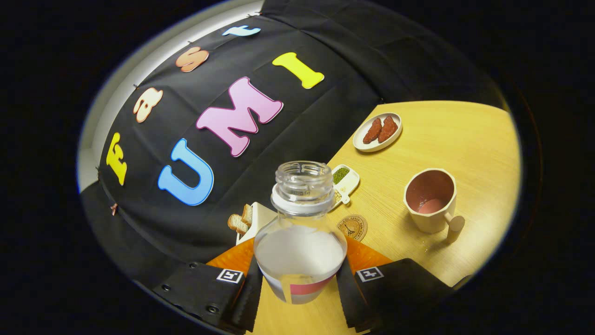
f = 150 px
How far back from the round cork coaster at pixel (353, 227) is the surface at (183, 223) along the optical axis? No need to be exact. Tell me briefly.
By about 270 millimetres.
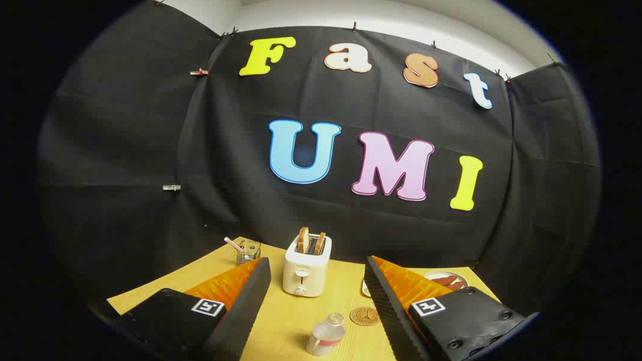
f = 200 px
How far back from the white toaster at pixel (306, 269) is the surface at (333, 89) along the optical axis? No need to be exact. Tell me briefly.
By about 374 millimetres.
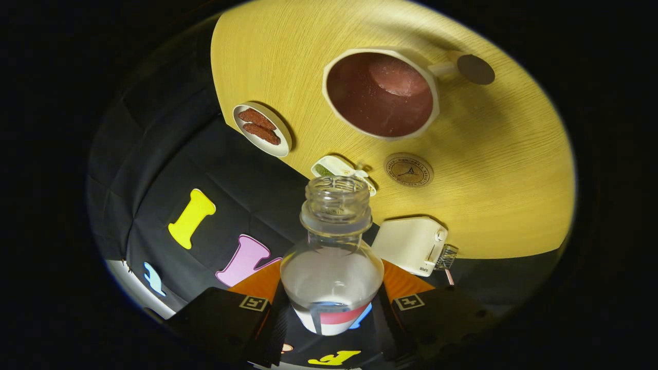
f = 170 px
How far back from the white cup at pixel (381, 93) is the white toaster-like appliance at pixel (410, 244) along the optical axis? No need to be exact. Tell me briefly.
By about 189 millimetres.
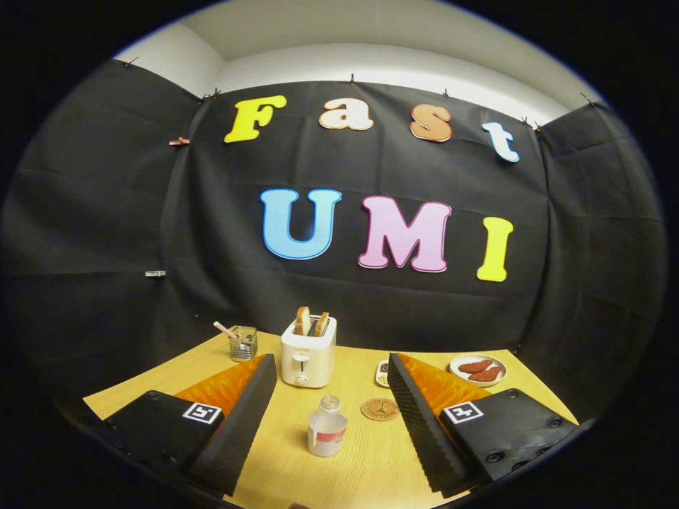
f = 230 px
How far back from the bottle at pixel (327, 427) is the white plate at pixel (478, 369) along the optical axis? No need to be exact. Tell me briefly.
By about 294 millimetres.
